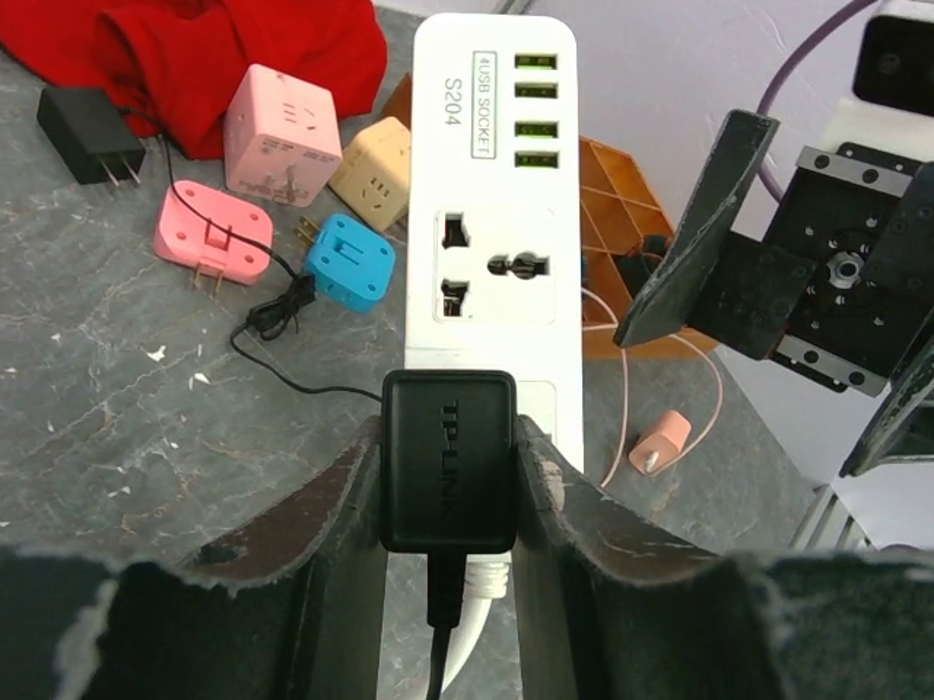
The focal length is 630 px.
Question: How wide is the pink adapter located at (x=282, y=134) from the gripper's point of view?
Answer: Around 8.2 centimeters

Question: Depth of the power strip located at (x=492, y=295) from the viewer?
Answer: Around 17.4 centimeters

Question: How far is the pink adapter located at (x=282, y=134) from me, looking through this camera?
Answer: Around 38.8 centimeters

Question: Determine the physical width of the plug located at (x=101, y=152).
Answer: Around 4.0 centimeters

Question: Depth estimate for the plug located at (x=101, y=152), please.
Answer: Around 34.3 centimeters

